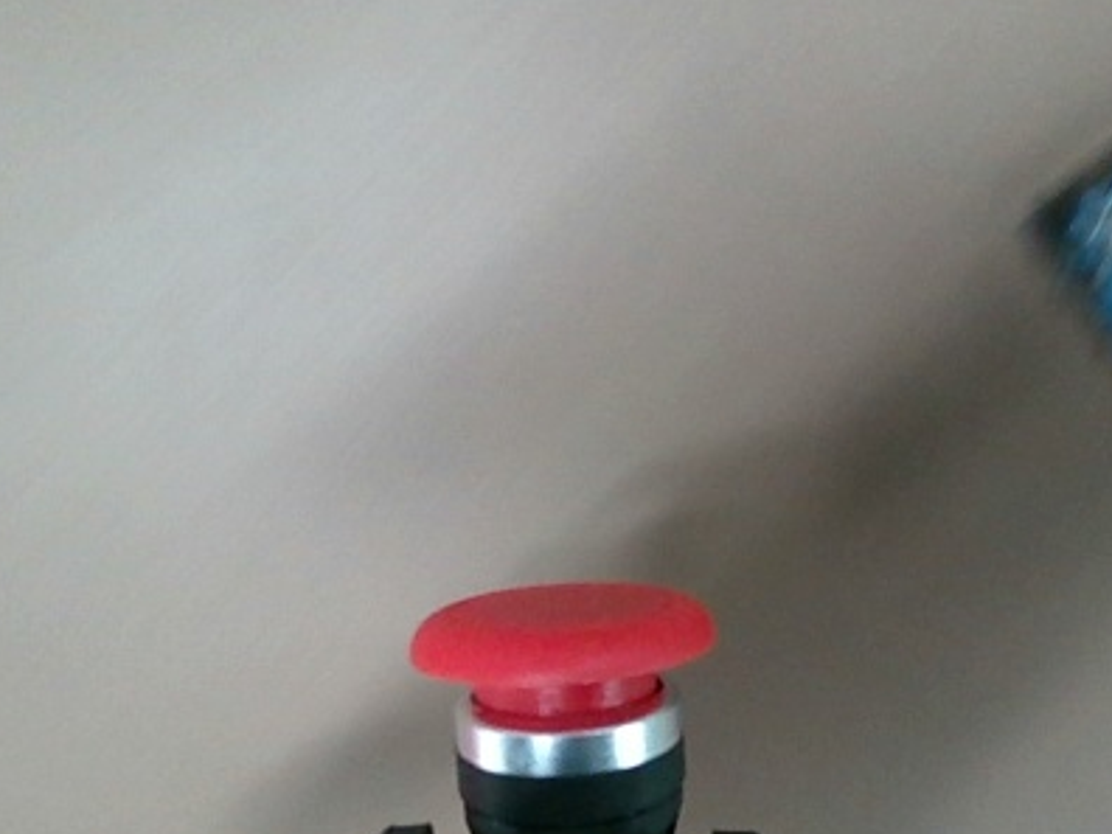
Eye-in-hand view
How long is it, the red-capped button at pixel (557, 655)?
[A] 3.6 centimetres [B] 2.3 centimetres
Answer: A
